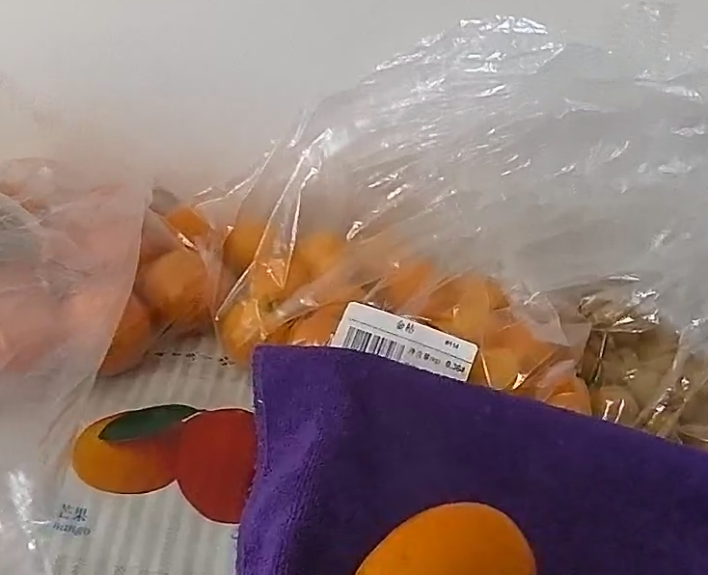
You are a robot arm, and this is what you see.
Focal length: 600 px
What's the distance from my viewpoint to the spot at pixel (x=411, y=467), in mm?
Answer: 197
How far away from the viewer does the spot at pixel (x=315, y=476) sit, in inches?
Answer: 6.8
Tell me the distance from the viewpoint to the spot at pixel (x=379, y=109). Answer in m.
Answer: 0.243
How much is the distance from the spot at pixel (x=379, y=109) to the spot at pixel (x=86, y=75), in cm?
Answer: 16.1
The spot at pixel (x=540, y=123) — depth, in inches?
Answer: 9.6
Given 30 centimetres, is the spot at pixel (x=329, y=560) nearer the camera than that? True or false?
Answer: True.
